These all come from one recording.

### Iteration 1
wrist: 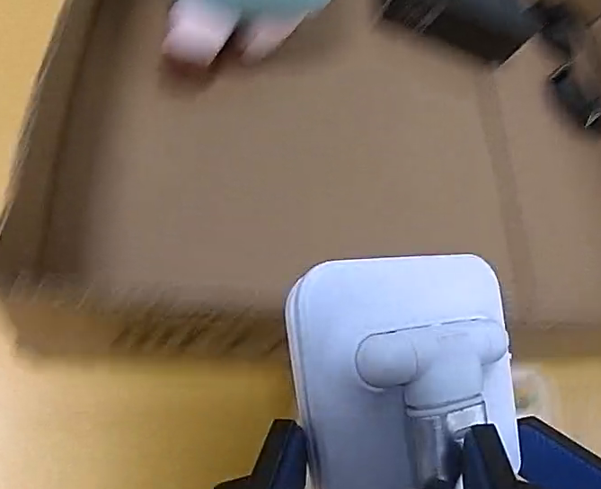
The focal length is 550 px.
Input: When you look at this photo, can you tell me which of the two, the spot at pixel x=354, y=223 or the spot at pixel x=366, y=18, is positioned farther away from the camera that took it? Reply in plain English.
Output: The more distant is the spot at pixel x=366, y=18.
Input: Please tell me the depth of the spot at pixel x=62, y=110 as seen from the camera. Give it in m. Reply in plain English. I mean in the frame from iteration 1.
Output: It's about 0.208 m away.

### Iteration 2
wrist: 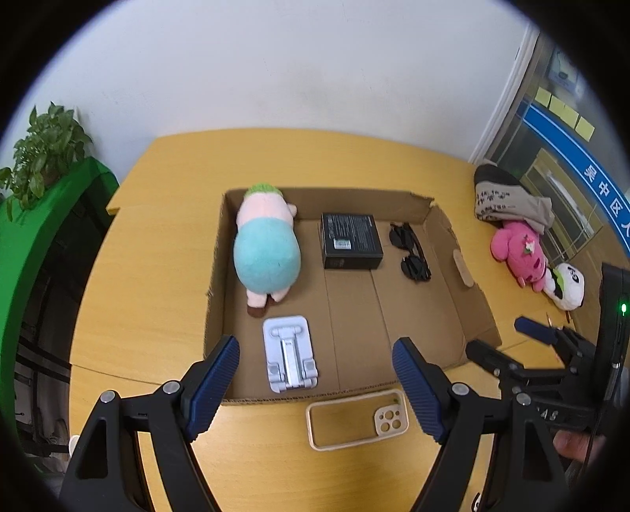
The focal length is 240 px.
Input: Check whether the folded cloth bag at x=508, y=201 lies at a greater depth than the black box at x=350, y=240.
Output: yep
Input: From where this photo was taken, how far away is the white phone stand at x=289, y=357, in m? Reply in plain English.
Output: Depth: 0.308 m.
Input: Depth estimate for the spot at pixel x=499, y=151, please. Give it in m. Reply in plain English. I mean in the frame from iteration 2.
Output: Roughly 0.745 m.
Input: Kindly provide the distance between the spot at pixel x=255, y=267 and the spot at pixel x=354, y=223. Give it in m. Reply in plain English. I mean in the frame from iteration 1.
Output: Around 0.058 m, point to point.
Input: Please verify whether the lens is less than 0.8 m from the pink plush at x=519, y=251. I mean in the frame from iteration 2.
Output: yep
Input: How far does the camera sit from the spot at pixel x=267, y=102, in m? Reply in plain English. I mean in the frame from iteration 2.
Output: Approximately 0.631 m.
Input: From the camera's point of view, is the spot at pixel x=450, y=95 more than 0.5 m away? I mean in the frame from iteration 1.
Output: nope
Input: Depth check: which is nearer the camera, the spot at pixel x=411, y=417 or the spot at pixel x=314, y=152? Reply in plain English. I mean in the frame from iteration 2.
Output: The spot at pixel x=411, y=417 sits closer.
